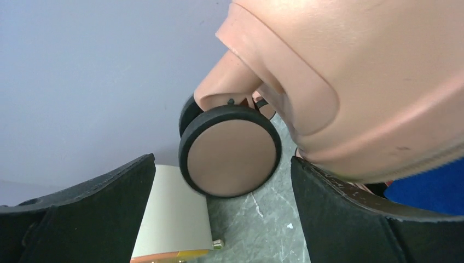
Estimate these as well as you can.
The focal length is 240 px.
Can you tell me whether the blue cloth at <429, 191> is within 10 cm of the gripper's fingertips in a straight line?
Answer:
no
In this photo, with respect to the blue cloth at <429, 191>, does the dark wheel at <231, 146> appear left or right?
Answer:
left
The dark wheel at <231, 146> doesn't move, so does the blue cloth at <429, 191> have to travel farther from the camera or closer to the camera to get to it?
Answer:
closer
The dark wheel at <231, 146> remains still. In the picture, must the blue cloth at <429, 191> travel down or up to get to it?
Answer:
up
